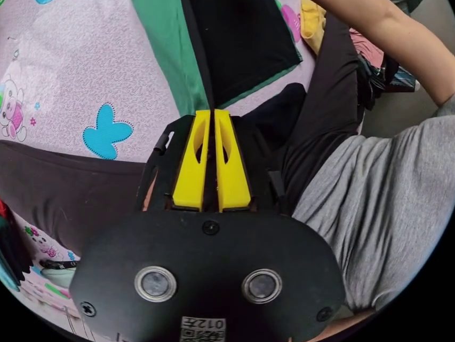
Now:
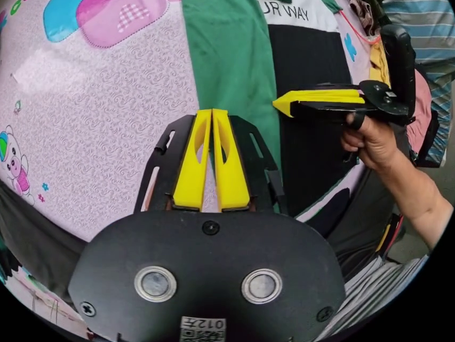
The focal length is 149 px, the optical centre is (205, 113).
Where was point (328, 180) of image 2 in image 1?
[270, 67]
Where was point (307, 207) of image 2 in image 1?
[257, 88]
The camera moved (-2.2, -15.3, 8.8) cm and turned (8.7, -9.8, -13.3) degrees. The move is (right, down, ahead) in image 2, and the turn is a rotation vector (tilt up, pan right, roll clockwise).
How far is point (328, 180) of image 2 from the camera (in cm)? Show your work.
Same point in image 1: (270, 67)
Lens distortion: too large to triangulate
Depth ≈ 22.4 cm
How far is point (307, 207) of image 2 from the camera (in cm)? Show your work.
Same point in image 1: (257, 88)
Lens distortion: too large to triangulate
Depth ≈ 21.2 cm
